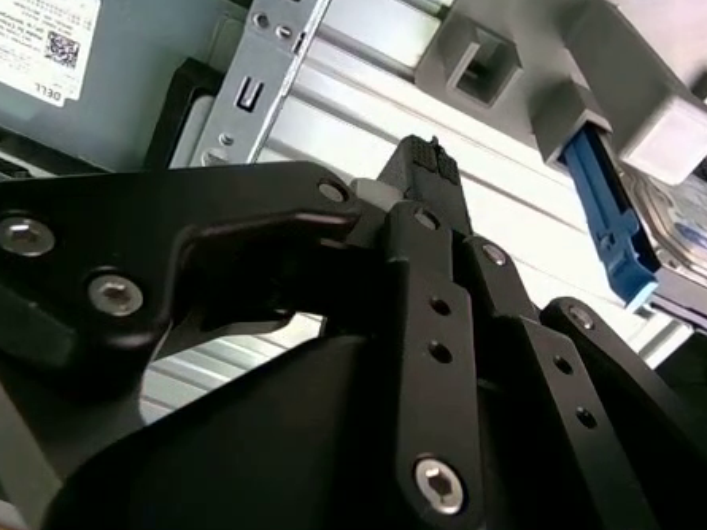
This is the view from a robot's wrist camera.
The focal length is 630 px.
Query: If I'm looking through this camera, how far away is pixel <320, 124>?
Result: 38.0 centimeters
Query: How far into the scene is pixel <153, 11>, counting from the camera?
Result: 18.9 centimeters
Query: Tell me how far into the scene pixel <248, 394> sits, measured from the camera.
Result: 7.7 centimeters
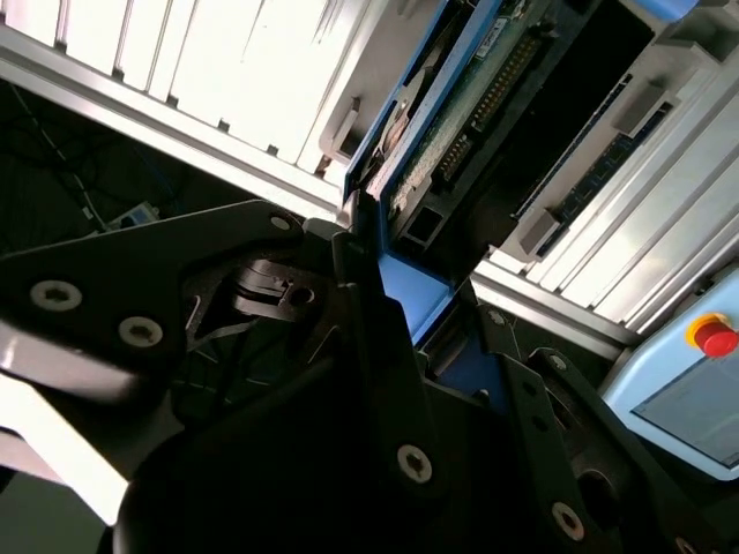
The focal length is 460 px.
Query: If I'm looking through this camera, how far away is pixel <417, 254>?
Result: 13.1 centimeters
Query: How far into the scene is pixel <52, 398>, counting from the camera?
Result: 6.4 centimeters
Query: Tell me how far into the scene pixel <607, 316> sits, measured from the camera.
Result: 43.2 centimeters
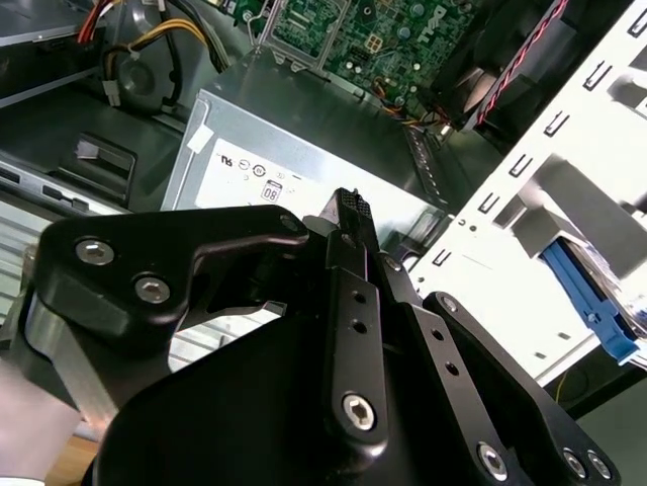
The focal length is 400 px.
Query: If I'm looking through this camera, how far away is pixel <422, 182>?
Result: 23.4 centimeters
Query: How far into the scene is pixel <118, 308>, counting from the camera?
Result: 6.6 centimeters
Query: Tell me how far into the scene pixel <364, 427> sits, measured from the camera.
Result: 6.1 centimeters
